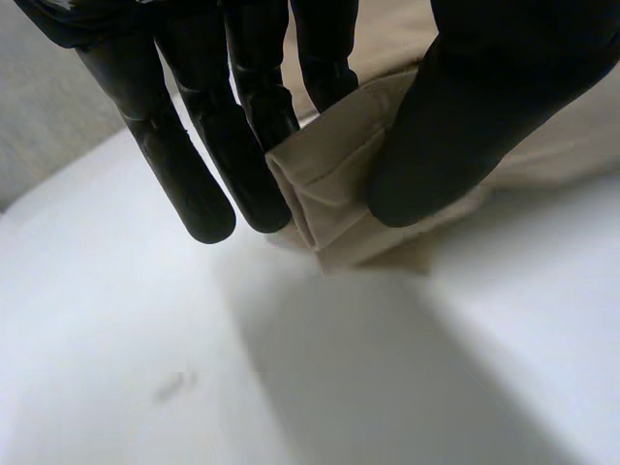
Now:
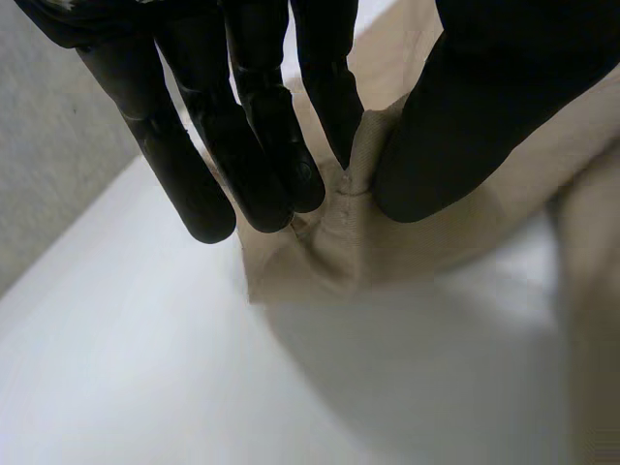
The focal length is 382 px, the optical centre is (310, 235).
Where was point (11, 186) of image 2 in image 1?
[73, 89]
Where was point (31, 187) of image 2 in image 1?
[89, 94]
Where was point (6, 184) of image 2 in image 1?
[70, 86]
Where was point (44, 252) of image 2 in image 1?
[87, 152]
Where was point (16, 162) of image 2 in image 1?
[83, 70]
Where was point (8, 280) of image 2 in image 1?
[53, 167]
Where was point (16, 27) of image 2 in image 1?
out of view
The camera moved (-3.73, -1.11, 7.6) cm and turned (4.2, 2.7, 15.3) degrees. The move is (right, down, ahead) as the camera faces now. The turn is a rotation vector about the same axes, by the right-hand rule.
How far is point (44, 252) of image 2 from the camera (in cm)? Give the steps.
Same point in image 1: (87, 152)
Lens distortion: small
With the camera's turn undone = (87, 152) rotated by (-4.2, -2.7, -15.3) degrees = (53, 244)
Parallax in x = 53 - 44 = 9 px, too small to triangulate
Estimated depth ≈ 54.9 cm
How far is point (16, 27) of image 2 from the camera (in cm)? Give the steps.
Same point in image 1: out of view, so can't triangulate
Estimated depth ≈ 46.2 cm
